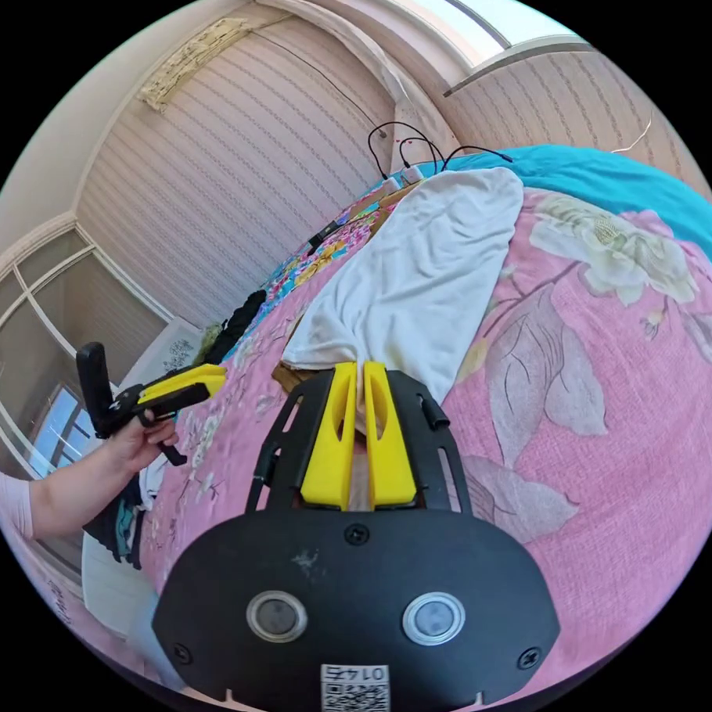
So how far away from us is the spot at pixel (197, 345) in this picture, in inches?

62.2 in from the camera.

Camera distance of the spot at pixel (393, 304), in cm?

About 17.8 cm from the camera.

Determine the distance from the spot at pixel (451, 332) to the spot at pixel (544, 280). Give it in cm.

I get 7.2 cm.

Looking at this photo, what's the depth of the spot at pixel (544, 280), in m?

Looks like 0.102 m.

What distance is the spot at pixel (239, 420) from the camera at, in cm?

28.7 cm.

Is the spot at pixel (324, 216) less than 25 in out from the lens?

no

